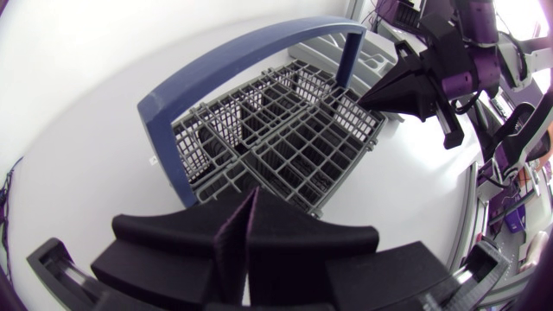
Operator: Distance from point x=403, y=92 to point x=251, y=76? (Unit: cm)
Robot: 32.9 centimetres
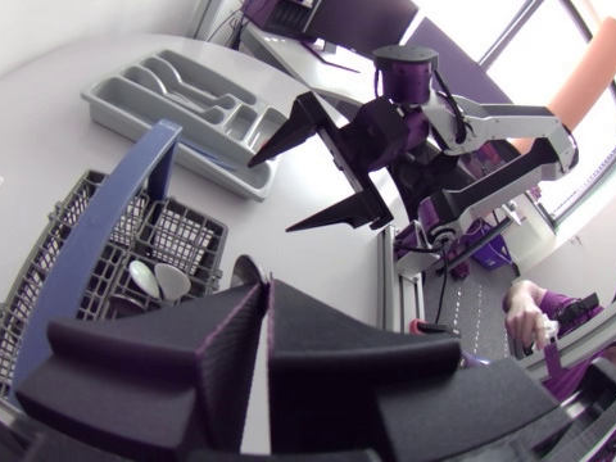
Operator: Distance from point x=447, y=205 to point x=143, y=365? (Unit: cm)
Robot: 49.4 centimetres
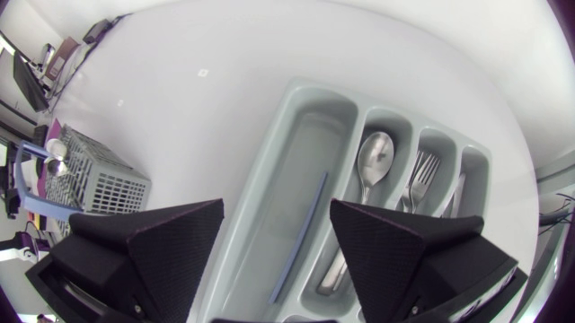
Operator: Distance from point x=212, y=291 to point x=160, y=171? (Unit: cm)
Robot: 19.6 centimetres
